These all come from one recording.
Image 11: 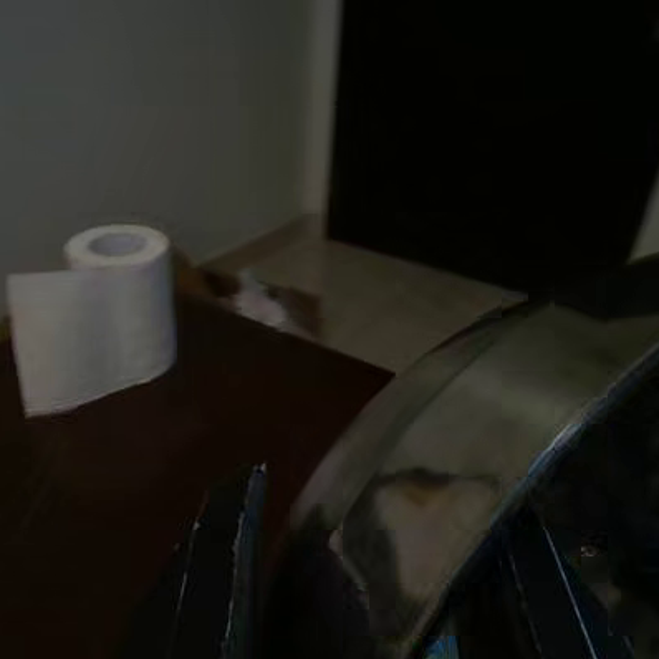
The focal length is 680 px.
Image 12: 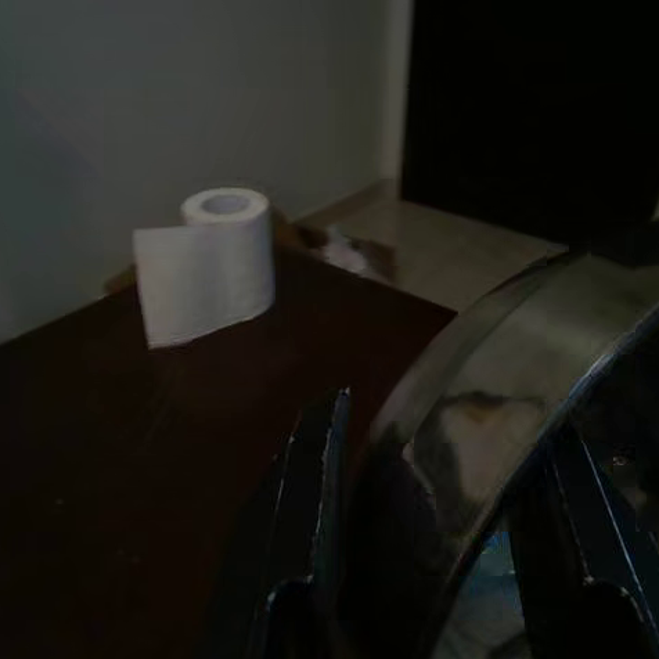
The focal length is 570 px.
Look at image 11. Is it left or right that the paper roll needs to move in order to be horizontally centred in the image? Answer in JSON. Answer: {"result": "right"}
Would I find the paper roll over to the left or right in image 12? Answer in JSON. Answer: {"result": "left"}
